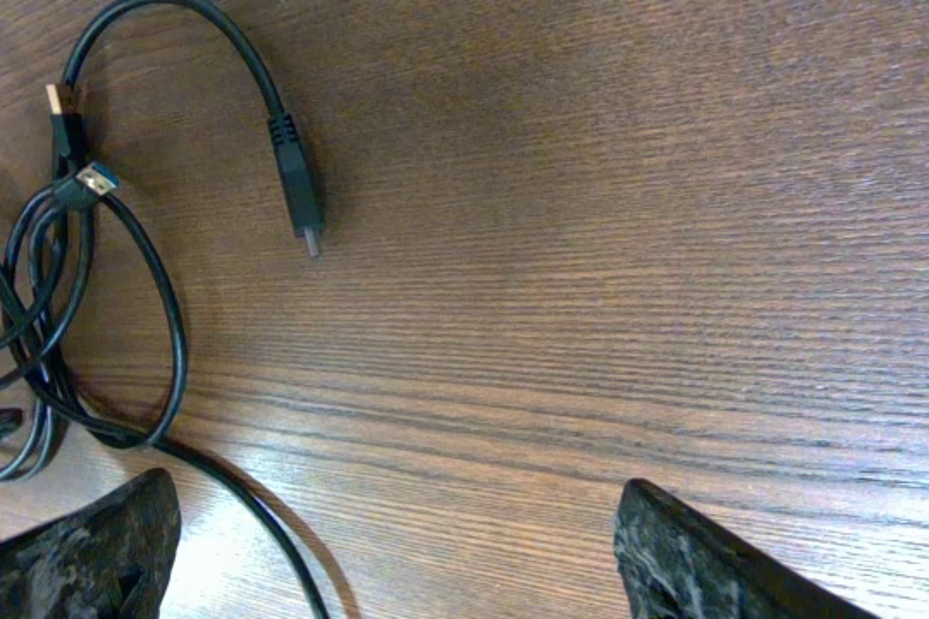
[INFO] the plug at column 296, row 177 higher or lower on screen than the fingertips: higher
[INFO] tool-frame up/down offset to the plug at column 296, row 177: up by 3.1 cm
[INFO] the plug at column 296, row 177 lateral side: left
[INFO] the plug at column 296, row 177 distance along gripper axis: 12.7 cm
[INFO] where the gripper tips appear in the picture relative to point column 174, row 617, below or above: above
